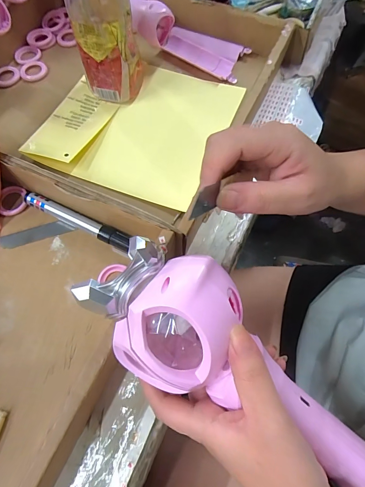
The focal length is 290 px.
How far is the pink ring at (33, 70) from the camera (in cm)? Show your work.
Edge pixels: (19, 71), (48, 71)
True size across the line of sight: about 4.1 cm
Size in the image = 48 - 19 = 29 px
Distance from the camera = focal length * true size / size in the image = 290 * 4.1 / 29 = 41.0 cm
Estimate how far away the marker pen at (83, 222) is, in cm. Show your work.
Edge pixels: (25, 195), (129, 245)
True size across the line of sight: about 12.6 cm
Size in the image = sqrt((129 - 25)^2 + (245 - 195)^2) = 115 px
Distance from the camera = focal length * true size / size in the image = 290 * 12.6 / 115 = 31.8 cm
